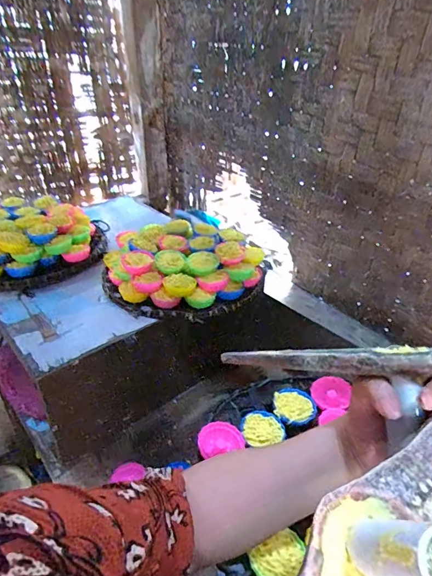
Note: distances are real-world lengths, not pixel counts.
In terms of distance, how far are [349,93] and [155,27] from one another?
703 mm

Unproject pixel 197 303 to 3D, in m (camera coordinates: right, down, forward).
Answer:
(-0.036, 0.029, 0.715)

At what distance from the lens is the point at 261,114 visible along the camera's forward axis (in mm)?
1019

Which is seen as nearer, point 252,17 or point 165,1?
point 252,17

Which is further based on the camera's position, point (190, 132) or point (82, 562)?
point (190, 132)

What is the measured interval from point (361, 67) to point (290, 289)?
0.54 m

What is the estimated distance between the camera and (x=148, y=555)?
0.28 metres

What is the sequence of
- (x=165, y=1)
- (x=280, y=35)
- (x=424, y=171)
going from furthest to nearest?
(x=165, y=1)
(x=280, y=35)
(x=424, y=171)

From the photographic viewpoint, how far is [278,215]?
109.2 centimetres

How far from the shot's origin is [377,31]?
0.70 meters

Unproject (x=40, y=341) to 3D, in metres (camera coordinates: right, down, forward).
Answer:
(-0.296, 0.091, 0.636)

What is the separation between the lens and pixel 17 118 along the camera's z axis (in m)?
1.14

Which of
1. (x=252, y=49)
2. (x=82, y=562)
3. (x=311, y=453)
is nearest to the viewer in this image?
(x=82, y=562)

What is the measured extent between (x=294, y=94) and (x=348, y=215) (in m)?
0.31

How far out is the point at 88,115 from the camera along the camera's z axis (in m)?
1.27

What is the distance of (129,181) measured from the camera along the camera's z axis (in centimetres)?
146.3

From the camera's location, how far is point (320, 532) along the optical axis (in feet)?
0.77

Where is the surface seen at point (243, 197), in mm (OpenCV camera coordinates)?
(110, -367, 1575)

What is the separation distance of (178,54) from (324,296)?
0.83 metres

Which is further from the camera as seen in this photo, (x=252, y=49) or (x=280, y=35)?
(x=252, y=49)

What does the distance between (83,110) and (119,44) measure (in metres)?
0.23

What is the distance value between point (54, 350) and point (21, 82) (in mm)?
893

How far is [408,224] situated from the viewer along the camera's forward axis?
2.554 ft
